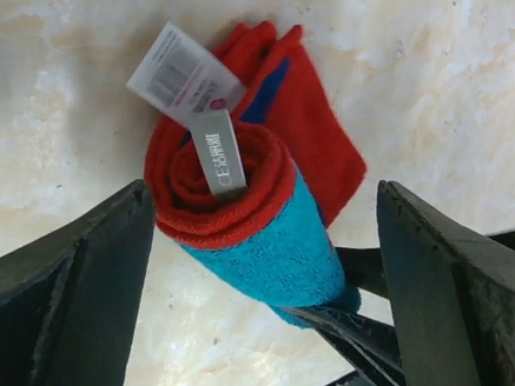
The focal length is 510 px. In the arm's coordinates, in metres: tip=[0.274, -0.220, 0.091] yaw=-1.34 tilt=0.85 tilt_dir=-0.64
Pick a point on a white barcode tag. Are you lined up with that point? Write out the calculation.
White barcode tag: at (184, 81)
Where the gripper would land if lowered vertically: (206, 162)
Offset right in the image ≈ 0.019 m (measured parallel to the ground, though from here the point appears left of the landing spot)
Offset up in the image ≈ 0.016 m
Image right, in the arm's axes = (cos(yaw), sin(yaw)) = (cos(-1.34), sin(-1.34)) = (0.229, -0.973)
Image up, in the arm's axes = (-sin(yaw), cos(yaw)) = (0.973, 0.229)
Move = offset right × image right + offset up × image up = 0.019 × (0.229, -0.973) + 0.016 × (0.973, 0.229) = (0.020, -0.015) m
New position = tip + move = (0.274, -0.220) + (0.020, -0.015) = (0.294, -0.235) m
Length of the move = √(0.020² + (-0.015)²) = 0.025 m
Lined up (within 0.02 m)? 0.025 ≥ 0.02, so no
